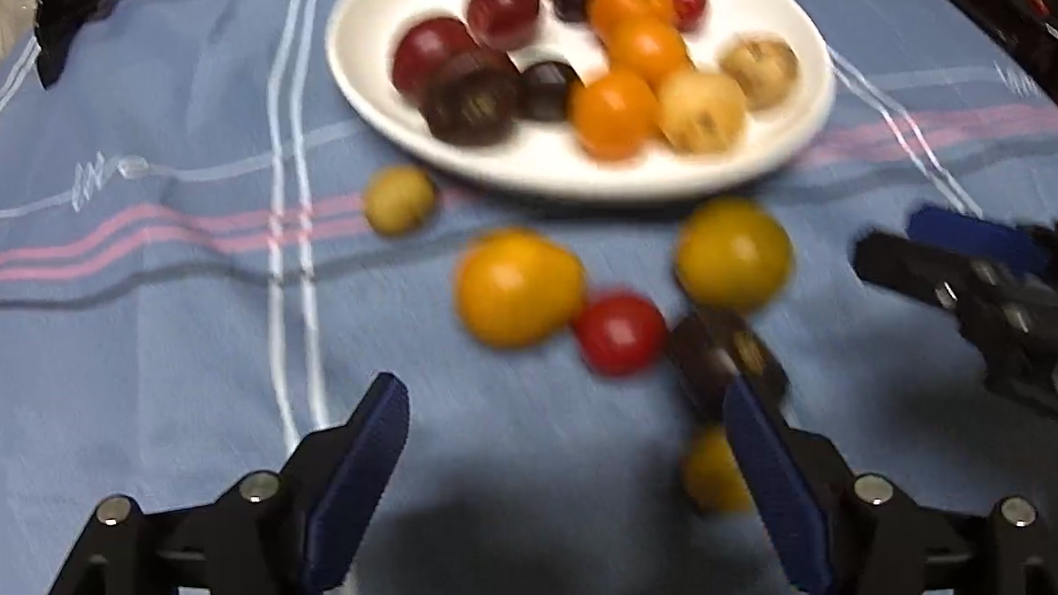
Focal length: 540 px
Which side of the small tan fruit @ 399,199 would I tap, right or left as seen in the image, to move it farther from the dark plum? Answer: Right
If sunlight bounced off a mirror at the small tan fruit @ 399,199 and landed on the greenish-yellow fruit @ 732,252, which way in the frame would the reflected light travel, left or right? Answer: Right
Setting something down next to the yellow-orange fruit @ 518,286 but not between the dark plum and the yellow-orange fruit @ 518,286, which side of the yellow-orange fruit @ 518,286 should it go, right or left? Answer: Left
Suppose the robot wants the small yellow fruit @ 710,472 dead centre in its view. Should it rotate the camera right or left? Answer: Right
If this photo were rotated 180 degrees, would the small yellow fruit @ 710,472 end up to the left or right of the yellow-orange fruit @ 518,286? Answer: Left
